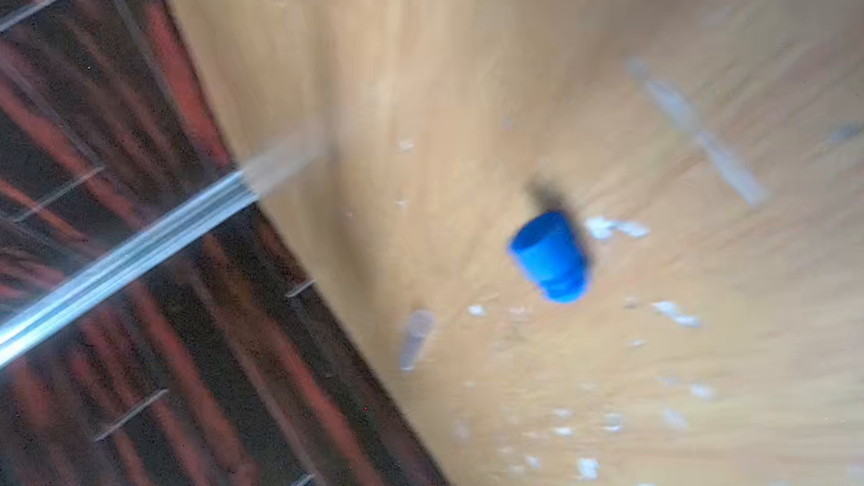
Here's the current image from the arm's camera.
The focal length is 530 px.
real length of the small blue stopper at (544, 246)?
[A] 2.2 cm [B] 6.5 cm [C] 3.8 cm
[A]
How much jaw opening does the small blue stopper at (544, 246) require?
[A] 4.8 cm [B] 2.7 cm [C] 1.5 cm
[C]
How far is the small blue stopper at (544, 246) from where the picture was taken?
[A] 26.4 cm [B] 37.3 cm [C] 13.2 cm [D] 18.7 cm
[C]
